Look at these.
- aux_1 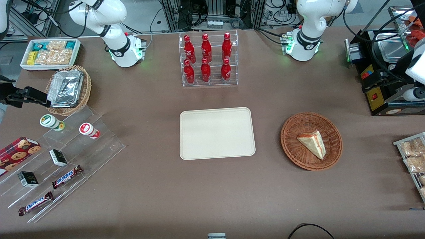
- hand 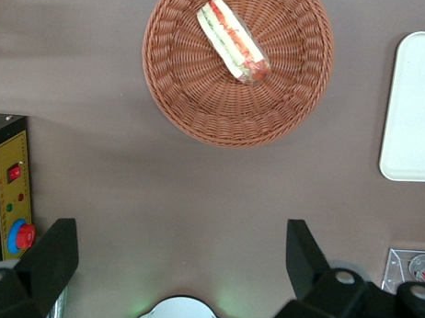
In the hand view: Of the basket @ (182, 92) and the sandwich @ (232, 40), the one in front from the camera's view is the sandwich.
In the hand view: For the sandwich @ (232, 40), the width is 0.053 m.
